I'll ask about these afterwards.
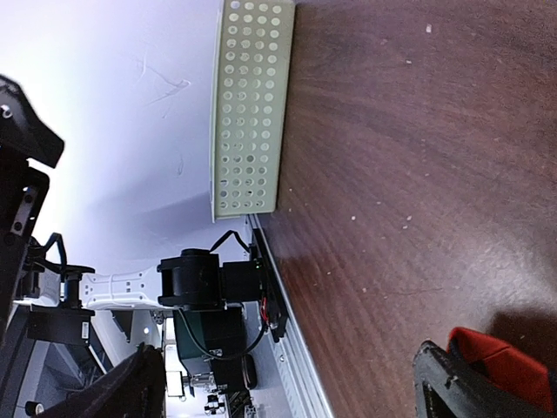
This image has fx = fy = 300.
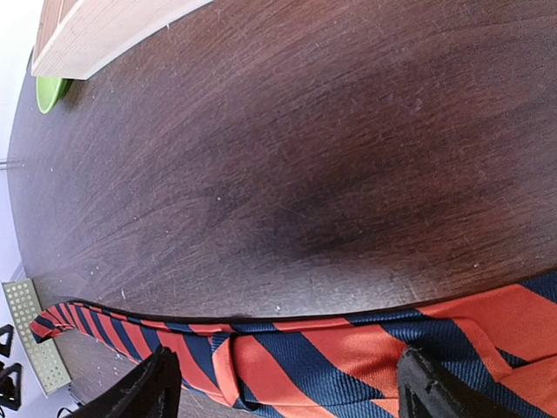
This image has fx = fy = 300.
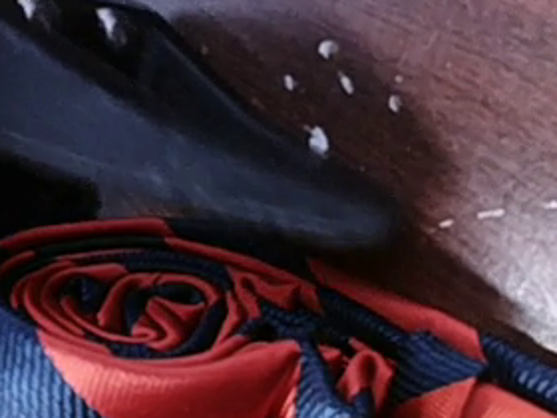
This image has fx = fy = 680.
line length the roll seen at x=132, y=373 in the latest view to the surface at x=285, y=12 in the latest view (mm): 67
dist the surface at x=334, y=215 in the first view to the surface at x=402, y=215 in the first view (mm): 82
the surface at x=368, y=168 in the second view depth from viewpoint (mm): 95
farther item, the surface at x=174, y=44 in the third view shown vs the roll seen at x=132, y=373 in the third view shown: surface at x=174, y=44 in the third view shown
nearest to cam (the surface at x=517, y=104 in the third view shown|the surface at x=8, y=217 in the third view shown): surface at x=517, y=104 in the third view shown
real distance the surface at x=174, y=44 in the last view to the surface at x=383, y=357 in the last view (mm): 67
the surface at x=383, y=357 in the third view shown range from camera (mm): 95
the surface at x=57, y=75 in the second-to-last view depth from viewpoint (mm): 174
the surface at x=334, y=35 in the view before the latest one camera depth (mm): 93
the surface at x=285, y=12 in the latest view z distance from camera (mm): 114
